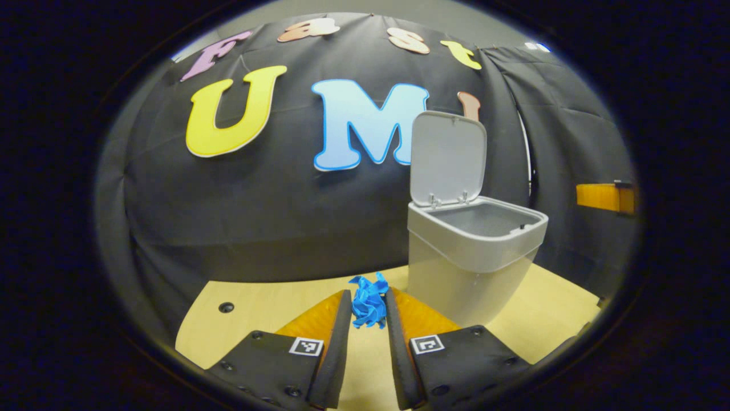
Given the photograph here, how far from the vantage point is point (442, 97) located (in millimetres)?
448

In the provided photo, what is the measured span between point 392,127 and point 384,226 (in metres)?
0.32

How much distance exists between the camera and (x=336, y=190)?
471 millimetres

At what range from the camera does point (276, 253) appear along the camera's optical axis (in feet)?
1.58

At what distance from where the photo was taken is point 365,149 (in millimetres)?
451

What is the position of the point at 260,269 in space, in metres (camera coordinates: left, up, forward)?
(0.330, -0.208, 0.482)

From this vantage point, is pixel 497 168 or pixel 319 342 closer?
pixel 319 342

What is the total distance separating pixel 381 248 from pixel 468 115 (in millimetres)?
586

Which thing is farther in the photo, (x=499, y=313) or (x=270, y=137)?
(x=270, y=137)

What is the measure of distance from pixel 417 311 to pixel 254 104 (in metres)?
0.58

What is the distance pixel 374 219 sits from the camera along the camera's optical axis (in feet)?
1.66

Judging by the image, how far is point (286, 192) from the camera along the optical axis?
0.44 m

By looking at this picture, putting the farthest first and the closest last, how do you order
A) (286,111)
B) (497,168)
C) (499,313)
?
(497,168) → (286,111) → (499,313)

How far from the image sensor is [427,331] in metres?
0.07

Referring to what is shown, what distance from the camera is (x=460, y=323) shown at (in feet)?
0.71

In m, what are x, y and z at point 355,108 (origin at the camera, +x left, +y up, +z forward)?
(0.024, 0.310, 0.414)

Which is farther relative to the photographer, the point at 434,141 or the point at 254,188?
the point at 254,188

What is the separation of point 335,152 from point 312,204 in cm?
16.3

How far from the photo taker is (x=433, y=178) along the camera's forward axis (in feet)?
1.18

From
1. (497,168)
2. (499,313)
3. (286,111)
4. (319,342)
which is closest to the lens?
(319,342)

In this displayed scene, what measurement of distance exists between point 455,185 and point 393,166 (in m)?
0.18

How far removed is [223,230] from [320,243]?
0.31 metres

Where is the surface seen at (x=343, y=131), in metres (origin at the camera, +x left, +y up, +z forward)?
(0.056, 0.234, 0.426)
